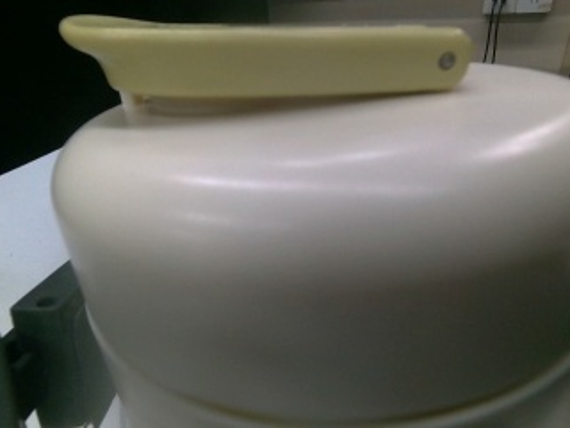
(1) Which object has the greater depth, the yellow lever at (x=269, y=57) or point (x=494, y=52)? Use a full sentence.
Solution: In terms of distance to the camera, between the yellow lever at (x=269, y=57) and point (x=494, y=52) the larger belongs to point (x=494, y=52).
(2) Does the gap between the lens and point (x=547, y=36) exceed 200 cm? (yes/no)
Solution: no
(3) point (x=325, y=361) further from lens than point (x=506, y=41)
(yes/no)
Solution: no
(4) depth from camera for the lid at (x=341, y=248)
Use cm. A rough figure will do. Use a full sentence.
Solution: The depth of the lid at (x=341, y=248) is 4 cm.
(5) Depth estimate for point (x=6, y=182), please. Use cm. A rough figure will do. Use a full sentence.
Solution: Point (x=6, y=182) appears at a camera distance of 38 cm.
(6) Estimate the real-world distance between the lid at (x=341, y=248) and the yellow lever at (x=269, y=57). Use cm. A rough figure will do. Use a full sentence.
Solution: Measured in 3D, the distance from the lid at (x=341, y=248) to the yellow lever at (x=269, y=57) is 3 cm.
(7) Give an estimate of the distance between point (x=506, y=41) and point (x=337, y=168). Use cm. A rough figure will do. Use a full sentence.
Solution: In the real scene, point (x=506, y=41) and point (x=337, y=168) are separated by 139 cm, point to point.
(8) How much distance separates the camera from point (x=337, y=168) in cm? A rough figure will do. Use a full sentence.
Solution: The depth at point (x=337, y=168) is 5 cm.
